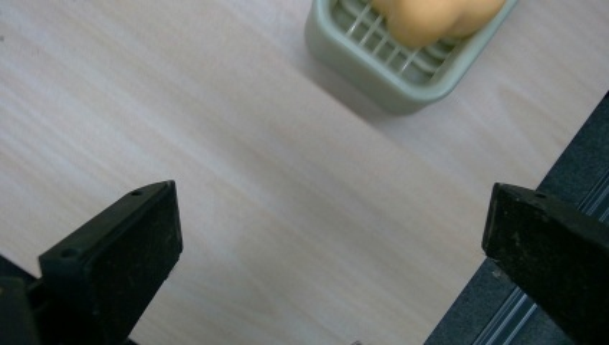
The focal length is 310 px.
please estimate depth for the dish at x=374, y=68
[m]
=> Measured from the camera, the dish at x=374, y=68 is 0.162 m away.
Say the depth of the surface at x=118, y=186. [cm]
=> The distance from the camera to the surface at x=118, y=186 is 18.1 cm.
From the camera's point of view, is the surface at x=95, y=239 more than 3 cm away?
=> Yes
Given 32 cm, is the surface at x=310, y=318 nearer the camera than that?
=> Yes
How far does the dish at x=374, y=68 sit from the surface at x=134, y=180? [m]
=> The surface at x=134, y=180 and the dish at x=374, y=68 are 0.149 m apart.
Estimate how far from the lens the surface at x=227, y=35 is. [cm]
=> The depth of the surface at x=227, y=35 is 18.3 cm.
